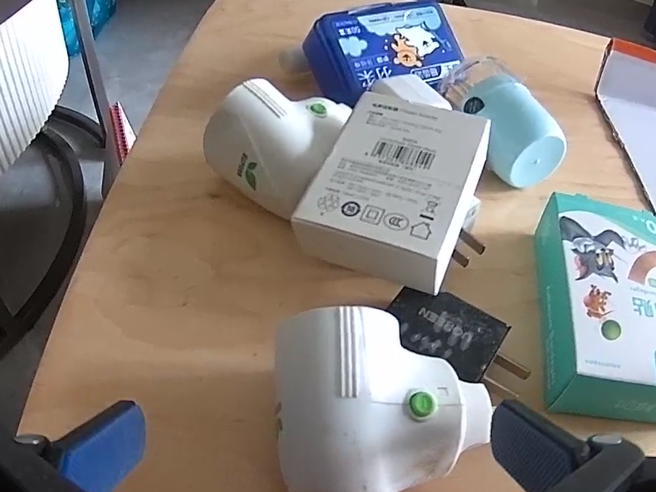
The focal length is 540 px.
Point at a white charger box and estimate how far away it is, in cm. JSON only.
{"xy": [394, 195], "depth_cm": 19.1}
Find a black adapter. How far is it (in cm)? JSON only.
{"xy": [449, 343], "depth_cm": 18.5}
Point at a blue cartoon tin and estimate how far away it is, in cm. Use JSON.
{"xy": [383, 43], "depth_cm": 27.6}
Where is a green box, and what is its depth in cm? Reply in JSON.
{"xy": [622, 311], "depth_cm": 18.5}
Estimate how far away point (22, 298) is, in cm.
63.7
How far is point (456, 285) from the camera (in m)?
0.226
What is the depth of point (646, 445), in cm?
18.0
